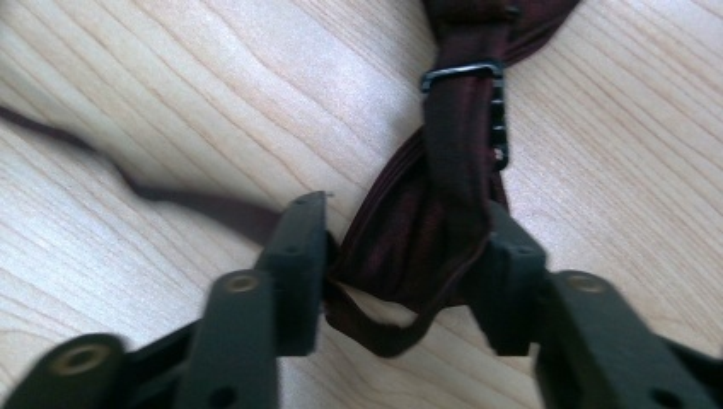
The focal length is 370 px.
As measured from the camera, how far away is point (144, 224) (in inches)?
4.27

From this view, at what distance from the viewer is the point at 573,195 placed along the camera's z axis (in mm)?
113

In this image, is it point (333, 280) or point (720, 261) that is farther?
point (720, 261)

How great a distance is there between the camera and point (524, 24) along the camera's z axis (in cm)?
8.9

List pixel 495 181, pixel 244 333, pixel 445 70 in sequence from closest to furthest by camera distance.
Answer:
pixel 244 333
pixel 445 70
pixel 495 181

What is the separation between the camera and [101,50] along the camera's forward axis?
10.7 cm

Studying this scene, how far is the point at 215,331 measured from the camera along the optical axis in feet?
0.182

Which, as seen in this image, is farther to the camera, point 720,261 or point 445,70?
point 720,261

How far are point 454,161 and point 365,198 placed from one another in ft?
0.111

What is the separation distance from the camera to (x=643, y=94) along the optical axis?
11.3 cm

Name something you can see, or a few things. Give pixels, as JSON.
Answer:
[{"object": "dark maroon bow tie", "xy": [444, 212]}]

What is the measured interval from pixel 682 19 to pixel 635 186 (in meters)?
0.053

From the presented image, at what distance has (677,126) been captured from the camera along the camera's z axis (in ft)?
0.372

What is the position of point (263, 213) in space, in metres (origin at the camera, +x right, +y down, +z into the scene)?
(-0.029, 0.003, 0.110)

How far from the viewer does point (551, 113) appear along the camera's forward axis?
0.112 meters

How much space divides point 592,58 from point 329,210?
0.092m

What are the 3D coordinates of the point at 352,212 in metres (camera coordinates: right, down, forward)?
(-0.002, 0.002, 0.100)

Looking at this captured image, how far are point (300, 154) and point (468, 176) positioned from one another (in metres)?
0.052
